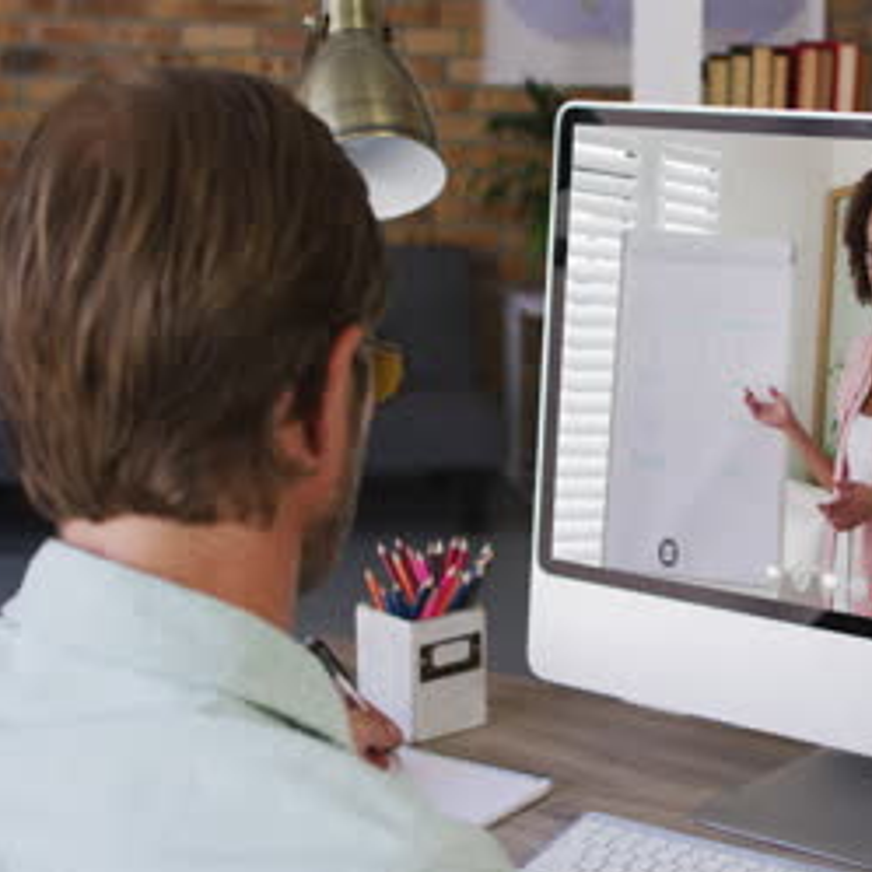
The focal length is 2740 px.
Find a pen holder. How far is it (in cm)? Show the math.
Pixel: (421, 670)
Edges: (355, 618), (485, 716)
Apparent size = √((485 − 355)² + (716 − 618)²) = 163 px
Real size ≈ 13.1 cm
Distance = focal length × real size / apparent size = 2740 × 13.1 / 163 = 220.2 cm
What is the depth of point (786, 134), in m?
2.03
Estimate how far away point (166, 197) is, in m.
1.44
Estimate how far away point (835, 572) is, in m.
2.03
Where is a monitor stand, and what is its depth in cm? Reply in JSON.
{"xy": [845, 810], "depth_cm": 204.9}
